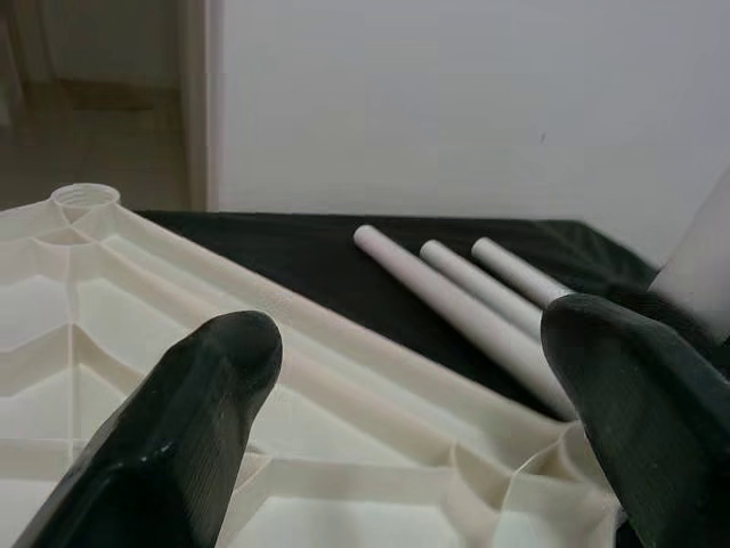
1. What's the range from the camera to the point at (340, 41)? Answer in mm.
roughly 517 mm
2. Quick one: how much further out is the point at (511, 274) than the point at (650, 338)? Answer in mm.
roughly 420 mm
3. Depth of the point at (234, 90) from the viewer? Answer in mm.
roughly 522 mm
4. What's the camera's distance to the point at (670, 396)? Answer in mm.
roughly 66 mm
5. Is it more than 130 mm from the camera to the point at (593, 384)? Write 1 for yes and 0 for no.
0
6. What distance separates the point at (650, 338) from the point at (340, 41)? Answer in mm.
roughly 531 mm
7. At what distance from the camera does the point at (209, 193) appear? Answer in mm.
roughly 582 mm
